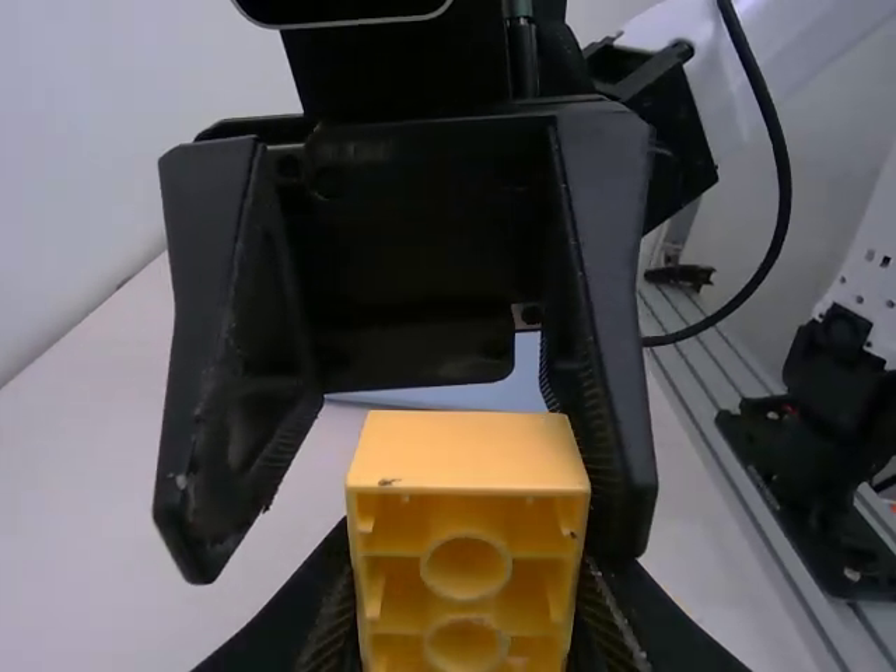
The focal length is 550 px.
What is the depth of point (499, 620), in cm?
7.6
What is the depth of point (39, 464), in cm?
42.8
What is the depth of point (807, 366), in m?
0.41
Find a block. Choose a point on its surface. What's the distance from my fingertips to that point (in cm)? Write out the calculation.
Where the fingertips would meet: pixel (462, 539), depth ≈ 9.5 cm
Block: pixel (469, 454), depth ≈ 7.6 cm
Ahead = object depth − fingertip depth = 7.6 − 9.5 = -1.9 cm
Right of the fingertips ≈ 0.1 cm
Down from the fingertips ≈ -1.9 cm
Total distance = √(ahead² + right² + down²) = √((-1.9)² + 0.1² + (-1.9)²) = 2.7 cm
